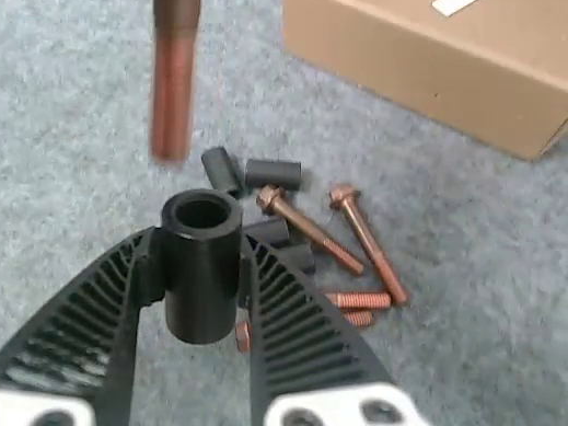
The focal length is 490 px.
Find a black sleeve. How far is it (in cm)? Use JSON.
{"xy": [198, 263], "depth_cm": 11.9}
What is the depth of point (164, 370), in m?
0.269
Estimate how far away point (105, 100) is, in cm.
36.8
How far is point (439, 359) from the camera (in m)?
0.260
